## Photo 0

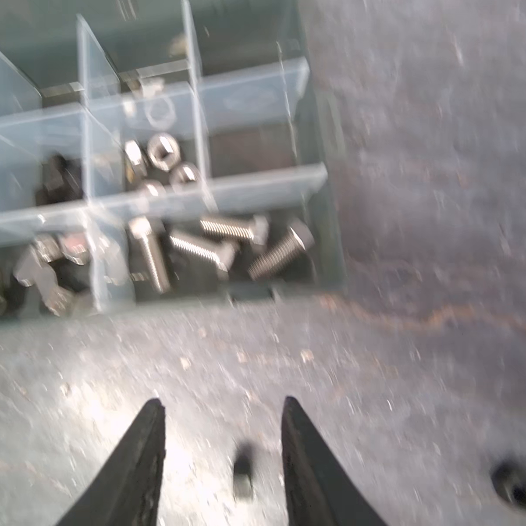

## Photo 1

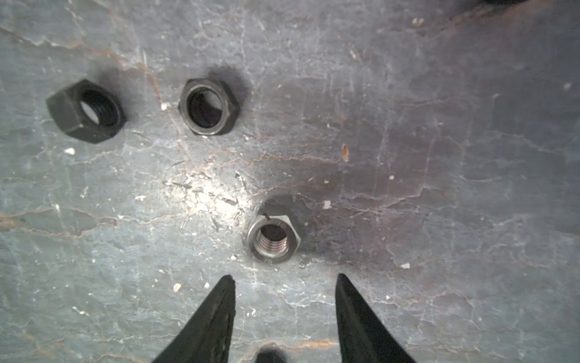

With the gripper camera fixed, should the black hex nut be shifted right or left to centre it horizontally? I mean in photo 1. right
